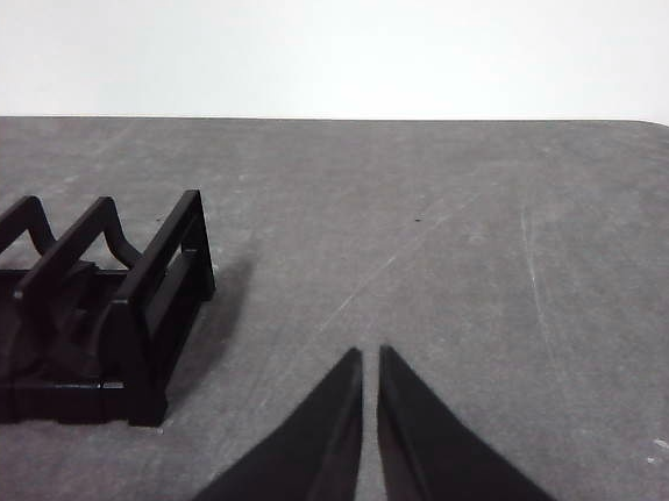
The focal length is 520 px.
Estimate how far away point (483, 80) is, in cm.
69.7
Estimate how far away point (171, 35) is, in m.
0.664
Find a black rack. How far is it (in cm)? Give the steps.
Location: (86, 338)
Edges: (101, 198), (101, 421)
Size in the image = 421 − 198 = 223 px
Actual size ≈ 13.1 cm
Distance = focal length × actual size ÷ size in the image = 520 × 13.1 ÷ 223 = 30.5 cm
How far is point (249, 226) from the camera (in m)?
0.455
